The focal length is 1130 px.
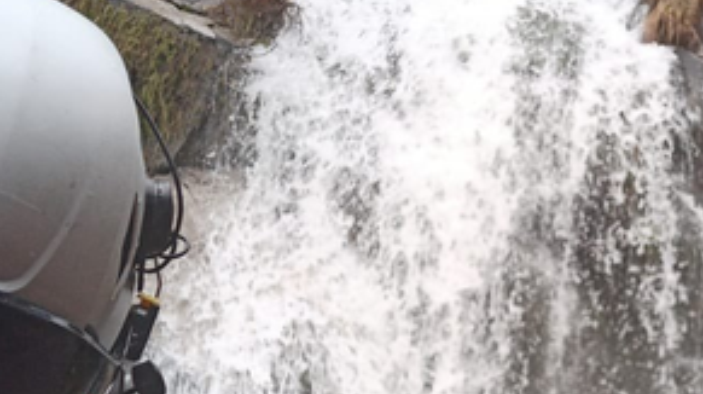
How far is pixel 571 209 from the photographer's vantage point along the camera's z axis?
870cm

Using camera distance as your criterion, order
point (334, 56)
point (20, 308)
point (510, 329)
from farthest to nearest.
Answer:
1. point (334, 56)
2. point (510, 329)
3. point (20, 308)

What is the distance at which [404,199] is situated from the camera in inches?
348

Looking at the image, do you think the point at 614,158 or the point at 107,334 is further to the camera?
the point at 614,158

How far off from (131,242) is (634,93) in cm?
843

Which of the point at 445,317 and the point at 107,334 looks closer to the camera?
the point at 107,334

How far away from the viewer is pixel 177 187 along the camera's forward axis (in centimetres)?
151

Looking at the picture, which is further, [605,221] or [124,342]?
[605,221]

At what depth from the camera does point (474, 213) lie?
8735 mm

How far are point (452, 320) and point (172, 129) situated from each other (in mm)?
2671

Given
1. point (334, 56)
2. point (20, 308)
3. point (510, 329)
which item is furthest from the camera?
point (334, 56)

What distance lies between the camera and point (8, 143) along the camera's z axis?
124cm

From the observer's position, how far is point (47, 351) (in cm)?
128

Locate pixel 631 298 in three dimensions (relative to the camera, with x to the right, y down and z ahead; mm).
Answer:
(2091, 758, 8250)

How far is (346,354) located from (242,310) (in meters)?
0.81

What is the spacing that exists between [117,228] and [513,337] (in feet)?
23.0

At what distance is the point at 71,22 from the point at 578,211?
7.59 metres

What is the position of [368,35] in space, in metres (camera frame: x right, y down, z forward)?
(0.17, -1.43, 10.13)

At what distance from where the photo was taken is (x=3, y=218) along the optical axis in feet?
4.04

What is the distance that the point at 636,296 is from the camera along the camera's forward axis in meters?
8.25

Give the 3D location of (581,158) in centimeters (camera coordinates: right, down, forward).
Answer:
(184, -31, 896)

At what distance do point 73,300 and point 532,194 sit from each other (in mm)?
7684

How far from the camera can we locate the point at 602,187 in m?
8.76
